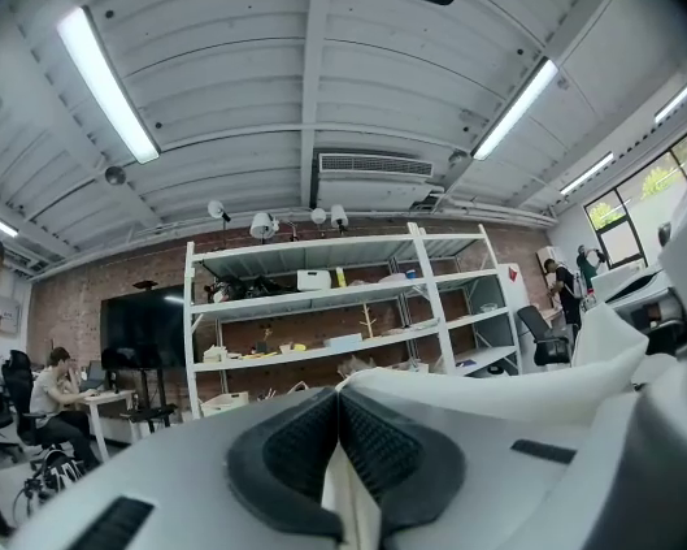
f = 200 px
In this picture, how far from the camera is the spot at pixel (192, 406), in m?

The depth is 0.952 meters.

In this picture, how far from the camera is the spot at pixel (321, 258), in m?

The depth is 1.873 meters.

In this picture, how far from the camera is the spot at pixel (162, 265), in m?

The depth is 1.797 meters.

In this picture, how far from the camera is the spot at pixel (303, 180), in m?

The depth is 1.921 meters.

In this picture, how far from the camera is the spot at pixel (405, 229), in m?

The depth is 2.599 meters.

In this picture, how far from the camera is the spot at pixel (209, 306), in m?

The depth is 1.219 meters.

